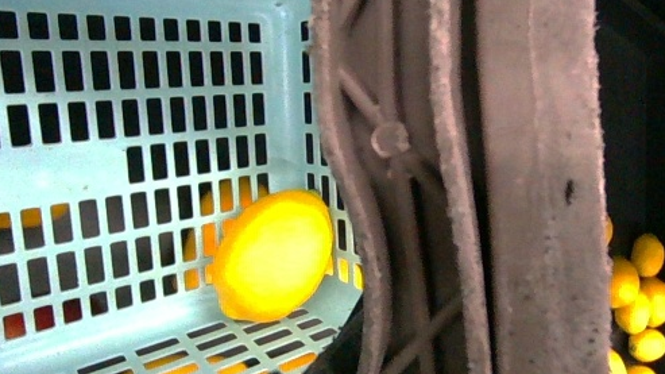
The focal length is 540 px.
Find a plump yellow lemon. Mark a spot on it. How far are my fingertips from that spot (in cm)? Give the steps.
Where the fingertips would meet: pixel (434, 280), depth ≈ 10.2 cm
Plump yellow lemon: pixel (275, 255), depth ≈ 32.1 cm
Ahead = object depth - fingertip depth = 32.1 - 10.2 = 21.9 cm
Right of the fingertips ≈ -7.5 cm
Down from the fingertips ≈ 3.2 cm
Distance = √(ahead² + right² + down²) = √(21.9² + (-7.5)² + 3.2²) = 23.4 cm
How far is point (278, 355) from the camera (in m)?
0.30
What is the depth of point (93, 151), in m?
0.29
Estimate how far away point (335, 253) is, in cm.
35.6
